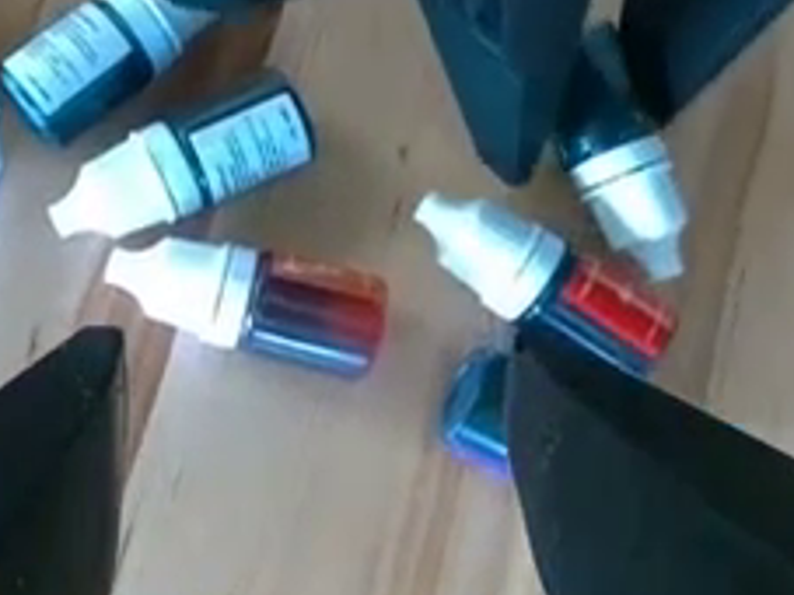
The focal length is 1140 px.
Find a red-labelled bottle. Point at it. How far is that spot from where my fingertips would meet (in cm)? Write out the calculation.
Where the fingertips would meet: at (340, 394), depth ~ 11.0 cm
Red-labelled bottle: at (292, 309), depth ~ 19.2 cm
Ahead = object depth - fingertip depth = 19.2 - 11.0 = 8.2 cm
Right of the fingertips ~ -0.1 cm
Down from the fingertips ~ 0.0 cm
Straight-line distance = sqrt(ahead**2 + right**2 + down**2) = sqrt(8.2**2 + (-0.1)**2 + 0.0**2) = 8.2 cm
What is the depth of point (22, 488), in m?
0.073
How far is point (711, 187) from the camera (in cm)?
22.1
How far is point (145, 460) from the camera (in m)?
0.202
